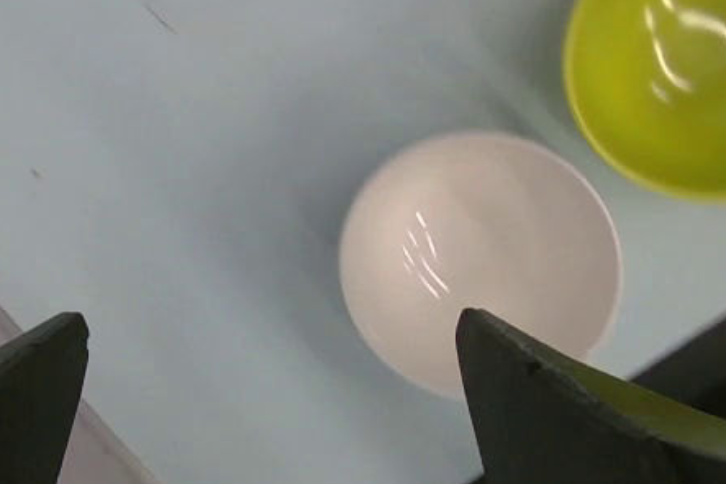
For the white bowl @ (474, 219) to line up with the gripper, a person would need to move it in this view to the left.
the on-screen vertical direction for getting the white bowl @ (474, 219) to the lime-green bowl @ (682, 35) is up
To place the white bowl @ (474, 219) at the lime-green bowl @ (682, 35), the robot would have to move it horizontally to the right in the image.
